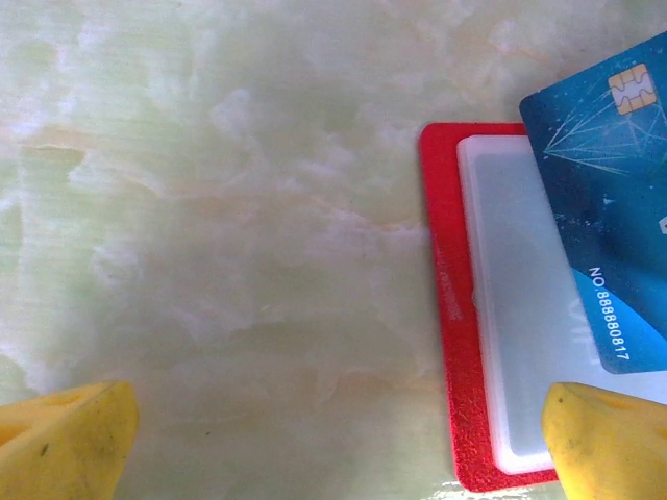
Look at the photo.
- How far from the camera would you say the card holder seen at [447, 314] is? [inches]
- That's 4.5 inches.
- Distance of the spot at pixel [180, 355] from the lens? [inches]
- That's 4.2 inches.
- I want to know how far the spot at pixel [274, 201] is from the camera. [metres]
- Depth: 0.116 metres.
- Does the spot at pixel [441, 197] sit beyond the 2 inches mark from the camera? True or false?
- true
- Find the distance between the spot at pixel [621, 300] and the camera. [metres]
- Estimated at 0.112 metres.
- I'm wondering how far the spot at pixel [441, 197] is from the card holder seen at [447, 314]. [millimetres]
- ~34 millimetres
